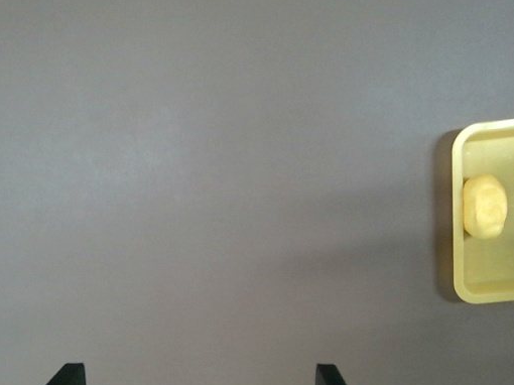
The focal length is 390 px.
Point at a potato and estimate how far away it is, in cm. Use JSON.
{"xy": [485, 205], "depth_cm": 53.8}
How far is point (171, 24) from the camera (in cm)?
56.0
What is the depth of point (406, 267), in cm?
60.1
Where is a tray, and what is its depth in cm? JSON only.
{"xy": [499, 289], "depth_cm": 58.8}
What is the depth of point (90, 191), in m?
0.604
